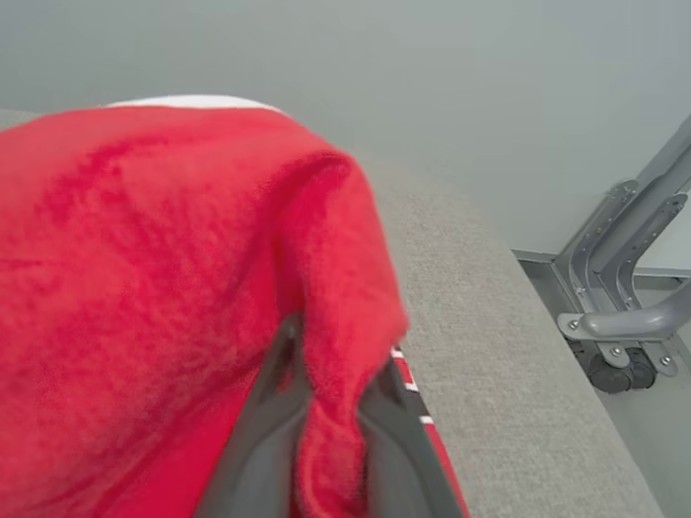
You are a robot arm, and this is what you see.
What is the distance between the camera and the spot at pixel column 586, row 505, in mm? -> About 208 millimetres.
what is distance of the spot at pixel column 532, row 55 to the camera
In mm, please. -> About 630 millimetres.
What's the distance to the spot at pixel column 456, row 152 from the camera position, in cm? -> About 71.8 centimetres.
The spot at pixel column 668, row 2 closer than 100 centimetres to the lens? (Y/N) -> Y.
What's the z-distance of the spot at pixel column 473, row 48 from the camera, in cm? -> About 61.1 centimetres.
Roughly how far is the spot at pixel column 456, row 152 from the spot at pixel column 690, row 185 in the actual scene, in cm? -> About 33.8 centimetres.
